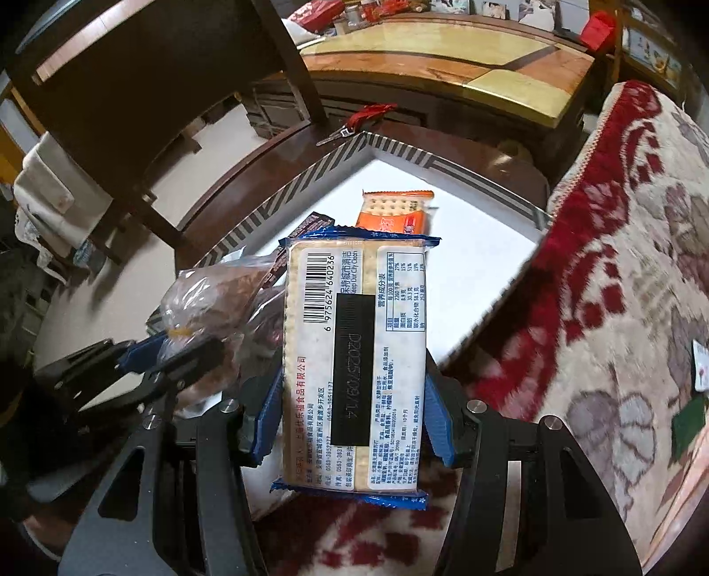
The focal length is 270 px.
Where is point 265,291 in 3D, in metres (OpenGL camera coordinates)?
(-0.050, -0.001, -0.156)

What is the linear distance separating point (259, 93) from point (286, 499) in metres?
1.319

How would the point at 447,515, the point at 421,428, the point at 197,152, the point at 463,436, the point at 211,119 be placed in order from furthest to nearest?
the point at 211,119, the point at 197,152, the point at 447,515, the point at 421,428, the point at 463,436

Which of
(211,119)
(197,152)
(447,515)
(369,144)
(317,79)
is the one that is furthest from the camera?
(211,119)

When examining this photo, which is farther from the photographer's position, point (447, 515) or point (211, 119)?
point (211, 119)

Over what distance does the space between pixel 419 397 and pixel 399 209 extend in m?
0.168

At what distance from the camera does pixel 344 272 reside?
10.4 cm

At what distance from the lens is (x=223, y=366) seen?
0.142 meters

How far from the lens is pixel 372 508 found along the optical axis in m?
0.152

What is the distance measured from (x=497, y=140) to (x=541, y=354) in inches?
16.03

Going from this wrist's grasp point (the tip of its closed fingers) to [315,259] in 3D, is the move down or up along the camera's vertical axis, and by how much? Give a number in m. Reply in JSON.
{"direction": "up", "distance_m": 0.048}

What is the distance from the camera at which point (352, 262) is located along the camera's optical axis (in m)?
0.104

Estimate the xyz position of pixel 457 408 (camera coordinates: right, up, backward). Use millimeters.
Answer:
(34, -38, -77)

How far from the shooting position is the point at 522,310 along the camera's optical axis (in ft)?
0.623

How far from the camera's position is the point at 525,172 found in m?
0.229

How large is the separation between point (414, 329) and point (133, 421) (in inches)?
4.89

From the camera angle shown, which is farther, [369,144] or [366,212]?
[369,144]

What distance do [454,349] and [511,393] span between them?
0.231 feet

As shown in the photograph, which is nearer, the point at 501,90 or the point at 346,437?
the point at 346,437

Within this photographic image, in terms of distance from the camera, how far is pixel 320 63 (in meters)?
0.566

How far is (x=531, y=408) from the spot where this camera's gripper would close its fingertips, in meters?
0.133

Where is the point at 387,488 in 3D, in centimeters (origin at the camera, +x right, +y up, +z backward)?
(1.4, -7.6, -8.4)

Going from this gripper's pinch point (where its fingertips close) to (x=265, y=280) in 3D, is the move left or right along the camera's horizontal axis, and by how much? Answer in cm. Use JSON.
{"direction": "left", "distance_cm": 5.2}

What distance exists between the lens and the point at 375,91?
1.623 feet

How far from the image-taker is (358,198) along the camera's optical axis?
27.0cm

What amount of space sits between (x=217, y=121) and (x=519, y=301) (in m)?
2.455

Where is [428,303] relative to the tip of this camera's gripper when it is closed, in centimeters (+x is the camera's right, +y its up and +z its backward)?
(5.6, 2.7, -6.9)
